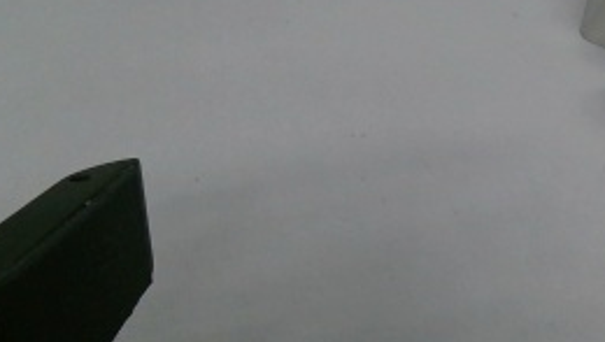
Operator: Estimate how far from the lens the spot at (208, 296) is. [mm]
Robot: Estimated at 130 mm.
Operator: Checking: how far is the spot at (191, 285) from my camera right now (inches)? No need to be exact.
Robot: Depth: 5 in.
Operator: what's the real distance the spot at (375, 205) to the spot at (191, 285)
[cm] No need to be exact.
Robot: Close to 5 cm.
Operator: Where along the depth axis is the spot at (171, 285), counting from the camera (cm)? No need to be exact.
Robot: It's 13 cm away.
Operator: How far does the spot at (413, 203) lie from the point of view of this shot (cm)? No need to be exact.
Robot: 15 cm or so.
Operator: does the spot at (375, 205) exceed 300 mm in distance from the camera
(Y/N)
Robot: N
